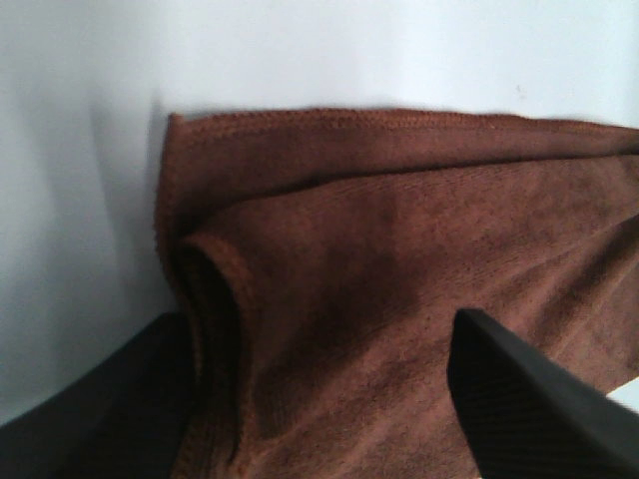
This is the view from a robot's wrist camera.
What's the range from the camera to the towel at 400,230? Answer: Roughly 16 cm.
Depth of point 286,122 minus depth of point 101,154? Answer: Roughly 2 cm.
Compare the depth of point 278,216 and point 496,364. Which is farther? Answer: Point 278,216 sits farther back.
Where along the depth axis is point 338,288, counting from the camera? Answer: Somewhere near 14 cm.
How far away from the viewer does point 431,419 sit? Answer: Roughly 18 cm from the viewpoint.
Tell me the distance from the viewpoint to point 352,186. Answer: The depth is 14 cm.
